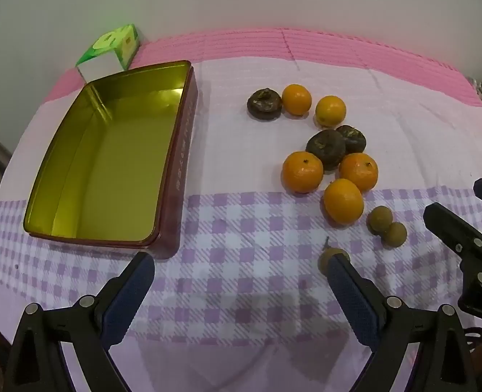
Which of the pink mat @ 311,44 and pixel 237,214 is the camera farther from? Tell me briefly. Depth comparison of the pink mat @ 311,44 and pixel 237,214: the farther is the pink mat @ 311,44.
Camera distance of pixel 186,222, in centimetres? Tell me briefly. The range from the camera to pixel 186,222 is 20.0 centimetres.
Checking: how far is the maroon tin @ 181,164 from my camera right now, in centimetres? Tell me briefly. In camera coordinates, the maroon tin @ 181,164 has a depth of 20.3 centimetres.
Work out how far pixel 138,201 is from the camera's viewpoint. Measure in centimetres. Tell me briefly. From where the picture was taken, pixel 138,201 is about 21.0 centimetres away.
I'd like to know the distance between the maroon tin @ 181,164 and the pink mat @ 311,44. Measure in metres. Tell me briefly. The maroon tin @ 181,164 and the pink mat @ 311,44 are 0.352 metres apart.
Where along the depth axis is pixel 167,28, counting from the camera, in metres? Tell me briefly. Seen from the camera, pixel 167,28 lies at a depth of 0.359 metres.
